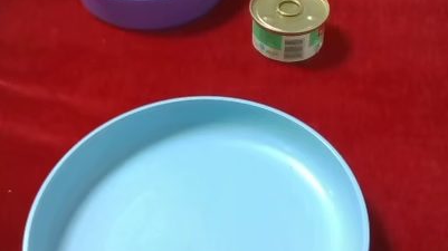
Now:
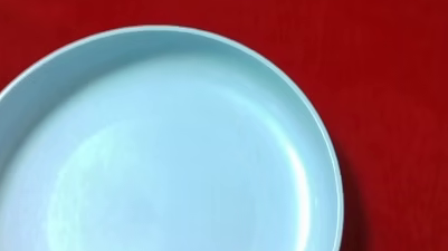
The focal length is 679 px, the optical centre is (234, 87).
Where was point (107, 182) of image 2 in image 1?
[159, 225]
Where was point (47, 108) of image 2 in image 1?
[106, 168]
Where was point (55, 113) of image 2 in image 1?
[112, 173]
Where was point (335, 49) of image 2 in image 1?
[346, 119]
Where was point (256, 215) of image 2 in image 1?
[292, 244]
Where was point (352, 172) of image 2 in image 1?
[372, 209]
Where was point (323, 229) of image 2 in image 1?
[352, 243]
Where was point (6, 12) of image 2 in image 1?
[68, 106]
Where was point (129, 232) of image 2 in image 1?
out of view
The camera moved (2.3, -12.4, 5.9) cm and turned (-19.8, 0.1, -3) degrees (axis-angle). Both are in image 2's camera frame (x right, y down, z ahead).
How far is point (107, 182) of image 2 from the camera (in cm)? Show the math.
In image 1: (159, 225)
Lens distortion: small
Without the rotation = (159, 225) rotated by (19.8, -0.1, 3) degrees = (158, -16)
Shift in y = -16 - 182 = -198 px
Pixels from centre = -16 - 87 = -103 px
Depth = (focal length · move down - pixels from centre · move ahead) / shift = (679 · (-12.4) - (-103) · 5.9) / (-198) = (-8419.6 - (-607.7)) / (-198) = -7811.9 / (-198) = 39.5 cm
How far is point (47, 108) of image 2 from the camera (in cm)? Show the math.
In image 1: (106, 168)
Lens distortion: small
Without the rotation = (106, 168) rotated by (19.8, -0.1, 3) degrees = (104, -77)
Shift in y = -77 - 108 = -185 px
Pixels from centre = -77 - 87 = -164 px
Depth = (focal length · move down - pixels from centre · move ahead) / shift = (679 · (-12.4) - (-164) · 5.9) / (-185) = (-8419.6 - (-967.6)) / (-185) = -7452 / (-185) = 40.3 cm
